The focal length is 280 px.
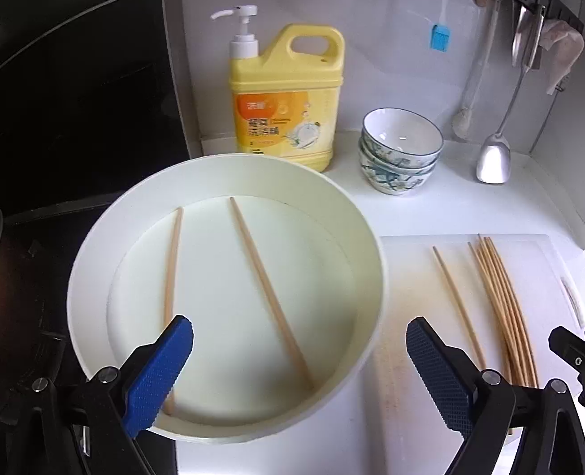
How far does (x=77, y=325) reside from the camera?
6.83 inches

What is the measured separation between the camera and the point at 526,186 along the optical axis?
17.54 inches

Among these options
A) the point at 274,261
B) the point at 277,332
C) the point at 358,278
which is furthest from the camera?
the point at 274,261

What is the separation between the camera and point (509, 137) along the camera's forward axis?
44.3 cm

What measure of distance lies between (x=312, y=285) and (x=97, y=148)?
35.1cm

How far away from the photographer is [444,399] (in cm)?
6.9

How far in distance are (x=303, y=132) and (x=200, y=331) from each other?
26.6cm

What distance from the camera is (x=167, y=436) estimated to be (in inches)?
4.87

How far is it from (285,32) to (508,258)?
0.412 metres

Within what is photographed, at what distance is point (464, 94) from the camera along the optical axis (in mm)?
378

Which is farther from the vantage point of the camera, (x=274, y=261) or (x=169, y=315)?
(x=274, y=261)

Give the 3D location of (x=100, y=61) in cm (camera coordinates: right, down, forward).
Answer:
(-23.2, -21.2, 21.7)

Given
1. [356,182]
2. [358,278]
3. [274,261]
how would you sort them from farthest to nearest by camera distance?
[356,182]
[274,261]
[358,278]

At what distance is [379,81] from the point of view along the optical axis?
0.370 m

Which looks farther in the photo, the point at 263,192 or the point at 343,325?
the point at 263,192

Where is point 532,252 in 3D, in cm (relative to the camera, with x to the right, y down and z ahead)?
(37.4, 2.2, 30.8)

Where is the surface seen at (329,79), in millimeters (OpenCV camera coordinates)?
(43, -191, 289)

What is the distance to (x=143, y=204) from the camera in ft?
0.942

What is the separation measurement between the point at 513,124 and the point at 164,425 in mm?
736

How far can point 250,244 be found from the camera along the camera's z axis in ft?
0.949

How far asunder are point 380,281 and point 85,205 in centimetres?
45.7

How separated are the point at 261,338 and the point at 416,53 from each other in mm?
449
